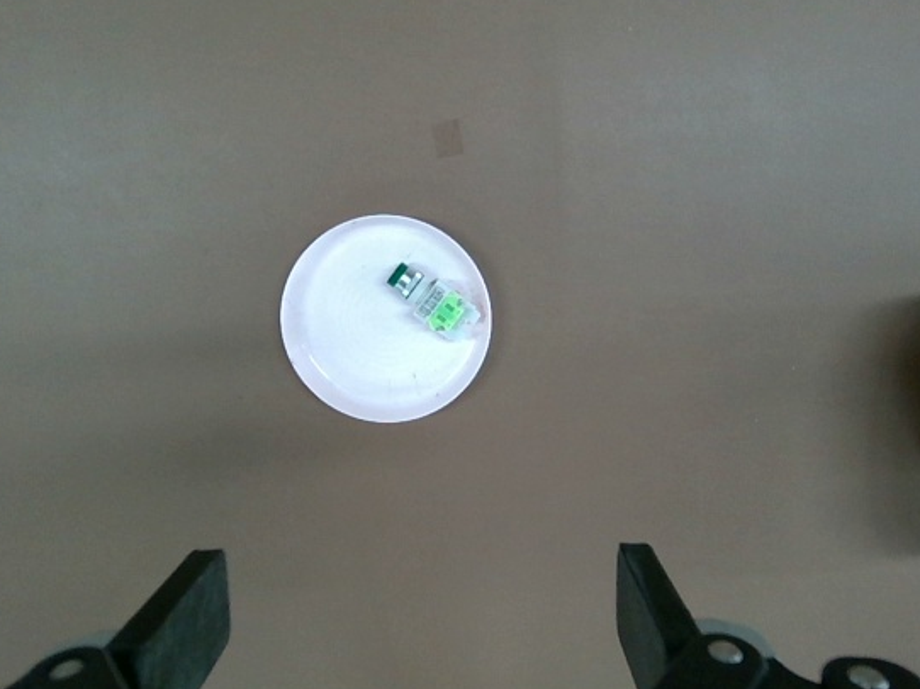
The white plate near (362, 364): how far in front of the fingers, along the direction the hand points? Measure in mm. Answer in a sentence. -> Moving straight along its axis, the tool tip reaches the level of the white plate after 424 mm.
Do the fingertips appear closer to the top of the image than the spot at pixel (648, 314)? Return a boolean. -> False.
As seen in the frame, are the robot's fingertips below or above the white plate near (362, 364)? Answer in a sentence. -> The robot's fingertips appear below the white plate near (362, 364) in the frame.
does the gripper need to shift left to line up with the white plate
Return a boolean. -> true
